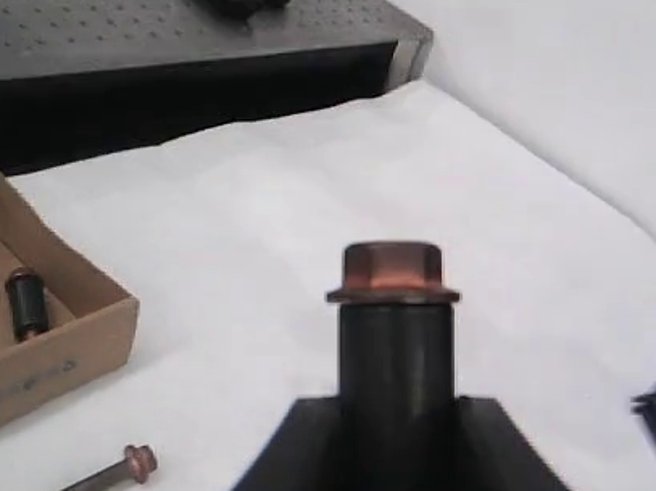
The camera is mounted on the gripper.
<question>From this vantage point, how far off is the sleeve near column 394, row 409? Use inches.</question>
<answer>4.3</answer>
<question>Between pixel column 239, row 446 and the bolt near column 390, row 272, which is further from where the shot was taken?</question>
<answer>pixel column 239, row 446</answer>
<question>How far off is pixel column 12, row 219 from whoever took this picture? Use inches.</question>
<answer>20.1</answer>
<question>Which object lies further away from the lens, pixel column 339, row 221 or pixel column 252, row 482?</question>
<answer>pixel column 339, row 221</answer>
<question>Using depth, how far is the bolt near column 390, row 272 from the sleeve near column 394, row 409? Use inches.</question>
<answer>0.8</answer>
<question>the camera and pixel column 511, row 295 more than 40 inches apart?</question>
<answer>No.</answer>
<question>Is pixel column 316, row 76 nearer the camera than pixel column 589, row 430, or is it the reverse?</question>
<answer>pixel column 589, row 430</answer>
